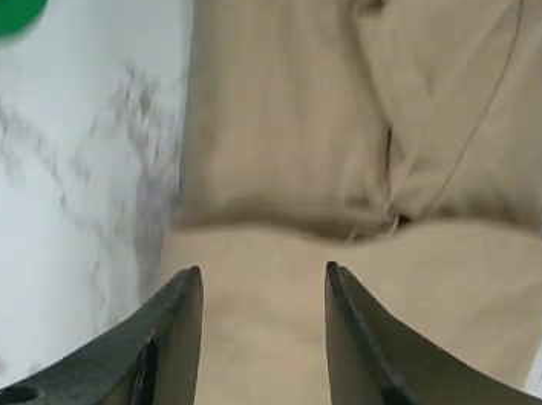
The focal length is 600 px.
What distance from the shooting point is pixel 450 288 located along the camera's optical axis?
33.5 centimetres

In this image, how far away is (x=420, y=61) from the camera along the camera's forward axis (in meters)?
0.310

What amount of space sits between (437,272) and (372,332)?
24.3cm

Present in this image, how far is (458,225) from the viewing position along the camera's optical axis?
32.3 centimetres

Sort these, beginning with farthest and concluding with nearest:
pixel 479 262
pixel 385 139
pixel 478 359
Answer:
1. pixel 478 359
2. pixel 479 262
3. pixel 385 139

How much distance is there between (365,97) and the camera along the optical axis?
11.91 inches

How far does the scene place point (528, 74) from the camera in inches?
13.26

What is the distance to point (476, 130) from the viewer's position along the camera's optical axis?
1.095 feet

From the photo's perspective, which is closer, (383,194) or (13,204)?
(13,204)

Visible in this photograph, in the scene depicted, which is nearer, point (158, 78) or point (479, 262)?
point (158, 78)

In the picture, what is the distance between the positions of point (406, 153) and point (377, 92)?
0.034 metres

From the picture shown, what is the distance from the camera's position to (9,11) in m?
0.180

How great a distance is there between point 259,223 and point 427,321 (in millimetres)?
123

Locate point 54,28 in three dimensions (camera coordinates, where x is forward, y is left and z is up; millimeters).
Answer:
(241, 88, 71)

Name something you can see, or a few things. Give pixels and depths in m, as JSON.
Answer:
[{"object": "tan shirt", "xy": [382, 109], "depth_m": 0.308}]

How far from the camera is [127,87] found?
0.258 m

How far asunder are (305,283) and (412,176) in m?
0.084

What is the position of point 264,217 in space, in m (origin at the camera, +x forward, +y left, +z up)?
(0.290, 0.003, -0.007)
